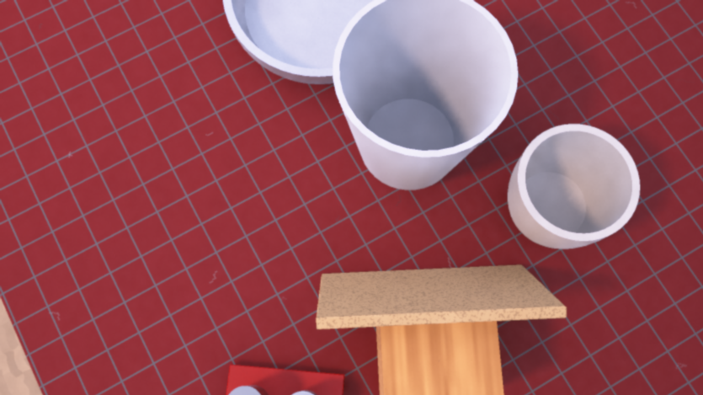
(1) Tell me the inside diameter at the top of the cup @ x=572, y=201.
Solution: 2.2 inches.
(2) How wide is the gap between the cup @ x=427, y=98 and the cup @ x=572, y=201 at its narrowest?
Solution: 0.9 inches.
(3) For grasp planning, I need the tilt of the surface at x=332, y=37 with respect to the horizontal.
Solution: 0°.
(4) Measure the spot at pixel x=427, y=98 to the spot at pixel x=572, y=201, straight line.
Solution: 4.1 inches.
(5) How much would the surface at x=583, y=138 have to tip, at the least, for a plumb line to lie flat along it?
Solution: 1°.
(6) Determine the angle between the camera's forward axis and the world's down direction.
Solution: 15°.
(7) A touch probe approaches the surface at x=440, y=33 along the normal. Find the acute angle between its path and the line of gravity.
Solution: 82°.
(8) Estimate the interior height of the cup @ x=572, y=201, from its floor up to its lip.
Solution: 2.0 inches.
